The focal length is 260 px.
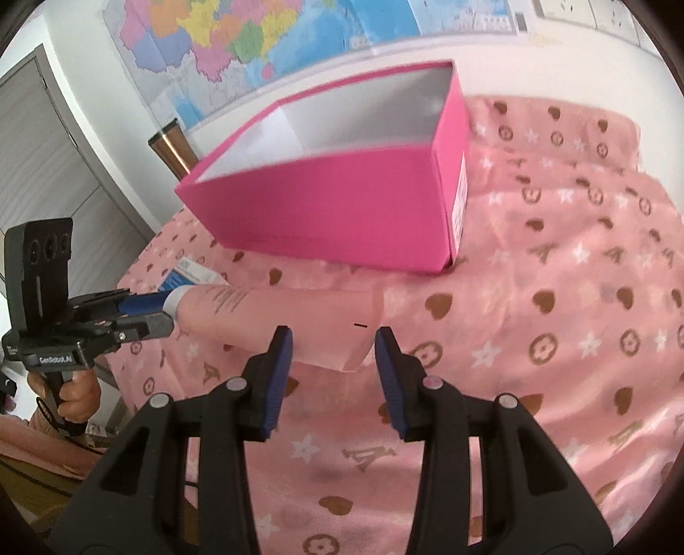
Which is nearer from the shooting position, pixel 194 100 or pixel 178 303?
pixel 178 303

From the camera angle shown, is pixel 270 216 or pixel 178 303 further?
pixel 270 216

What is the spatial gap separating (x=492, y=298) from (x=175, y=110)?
0.792 meters

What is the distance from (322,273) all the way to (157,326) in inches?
5.64

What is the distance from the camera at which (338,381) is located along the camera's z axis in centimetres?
15.9

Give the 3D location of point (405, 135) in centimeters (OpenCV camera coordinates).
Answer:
(10.6, -19.2, 33.5)

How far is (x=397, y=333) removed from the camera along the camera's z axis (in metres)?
0.167

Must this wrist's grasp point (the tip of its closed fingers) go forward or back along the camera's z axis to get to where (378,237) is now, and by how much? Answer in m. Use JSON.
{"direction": "forward", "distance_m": 0.051}

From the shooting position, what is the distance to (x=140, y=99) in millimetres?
532

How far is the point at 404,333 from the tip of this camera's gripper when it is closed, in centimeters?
5.9

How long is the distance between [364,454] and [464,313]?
0.107 metres

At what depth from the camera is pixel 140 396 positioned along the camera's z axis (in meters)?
0.207

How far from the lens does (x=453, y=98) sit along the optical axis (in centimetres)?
15.6

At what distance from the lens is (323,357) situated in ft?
0.412

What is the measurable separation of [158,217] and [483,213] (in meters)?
1.559

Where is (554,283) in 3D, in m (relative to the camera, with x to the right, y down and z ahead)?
(0.155, 0.011, 0.134)

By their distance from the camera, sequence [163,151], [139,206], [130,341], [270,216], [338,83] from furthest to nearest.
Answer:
[139,206] > [163,151] > [338,83] > [270,216] > [130,341]

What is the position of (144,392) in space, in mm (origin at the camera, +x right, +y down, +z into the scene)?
(-203, 135, 209)

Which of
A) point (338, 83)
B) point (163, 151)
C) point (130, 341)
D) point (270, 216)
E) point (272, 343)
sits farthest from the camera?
point (163, 151)

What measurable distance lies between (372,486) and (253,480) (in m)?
0.079

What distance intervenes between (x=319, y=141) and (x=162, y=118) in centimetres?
56.0

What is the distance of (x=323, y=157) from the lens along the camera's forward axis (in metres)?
0.140

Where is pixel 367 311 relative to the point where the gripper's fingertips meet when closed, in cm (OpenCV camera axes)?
(1.7, -1.4, 0.3)

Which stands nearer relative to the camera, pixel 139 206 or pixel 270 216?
pixel 270 216

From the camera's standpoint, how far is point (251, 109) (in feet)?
1.483

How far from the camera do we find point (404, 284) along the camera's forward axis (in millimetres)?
188

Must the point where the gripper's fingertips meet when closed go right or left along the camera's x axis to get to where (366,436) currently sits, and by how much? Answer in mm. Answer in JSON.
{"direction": "right", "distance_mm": 19}
